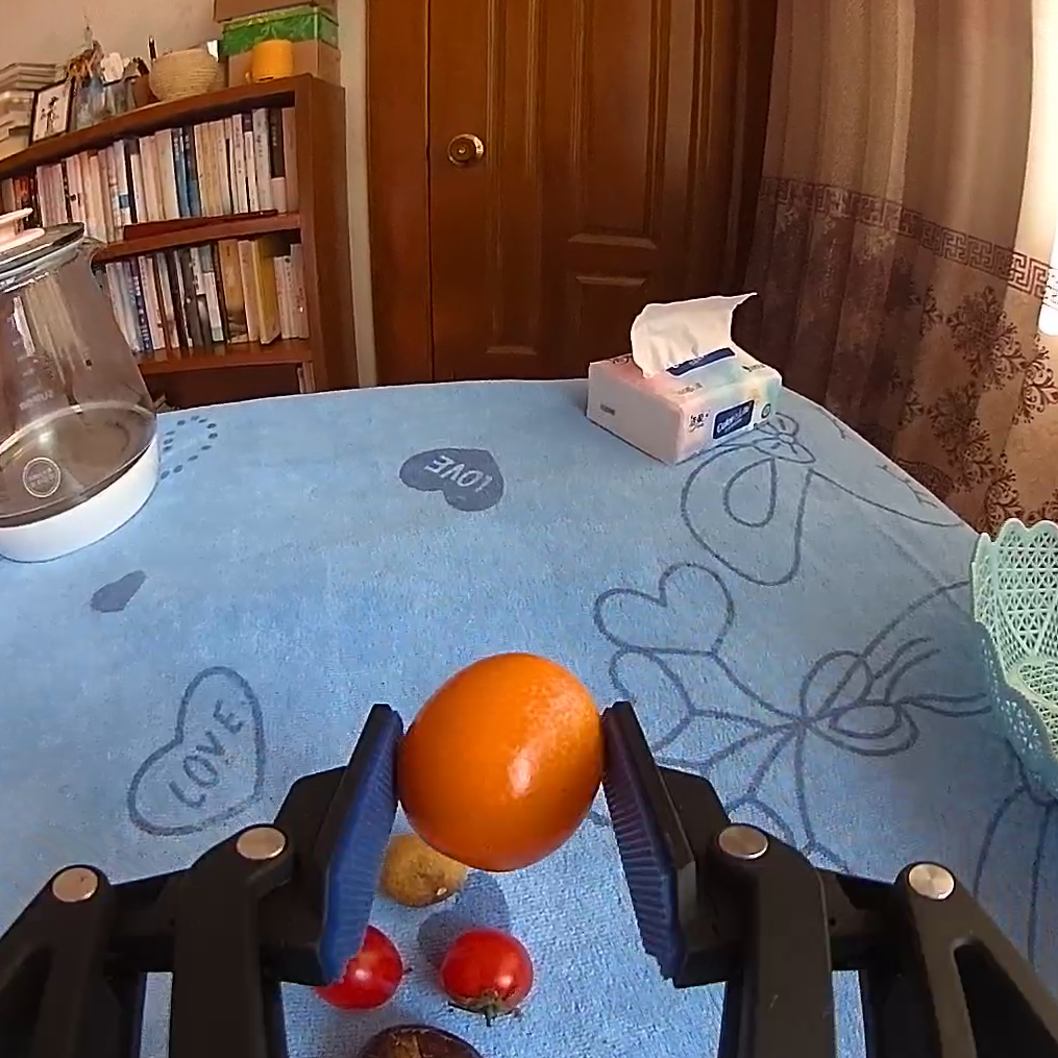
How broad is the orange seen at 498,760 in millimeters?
About 35 mm.
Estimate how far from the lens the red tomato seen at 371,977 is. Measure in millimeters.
About 151 mm.
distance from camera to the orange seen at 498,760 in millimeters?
About 102 mm.
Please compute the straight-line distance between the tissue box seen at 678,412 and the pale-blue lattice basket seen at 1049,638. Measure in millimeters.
About 284 mm.
